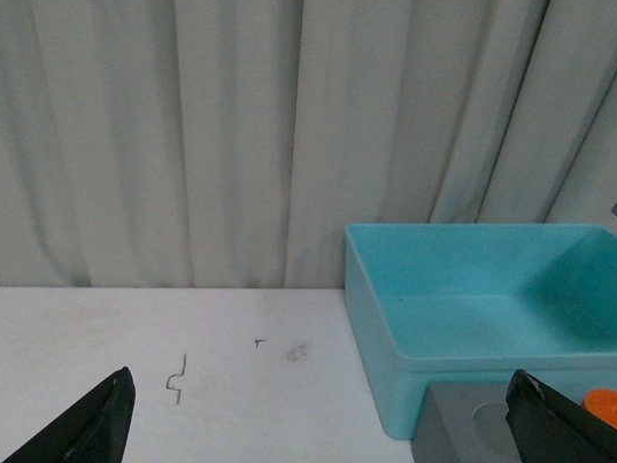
1. How far does the dark pen squiggle at [182, 372] sit from the gripper fingertips? Use a full sentence.
Distance from the claw tips to the dark pen squiggle at [182, 372] is estimated at 38.7 centimetres.
2. I need the approach-axis distance from the fingertips to the orange cylinder at [615, 411]. Use a full sentence.
Projected onto the approach axis, the distance from the fingertips to the orange cylinder at [615, 411] comes to 15.6 centimetres.
3. Identify whether the end effector should move up or down in the wrist image to point at the orange cylinder at [615, 411]. Use a full sentence.
Pointing the TCP at the orange cylinder at [615, 411] means moving it in the image down.
4. What's the lateral misalignment of the orange cylinder at [615, 411] relative to the jaws? Use a full sentence.
The lateral move that lines the hand up with the orange cylinder at [615, 411] is 23.9 centimetres to the right.
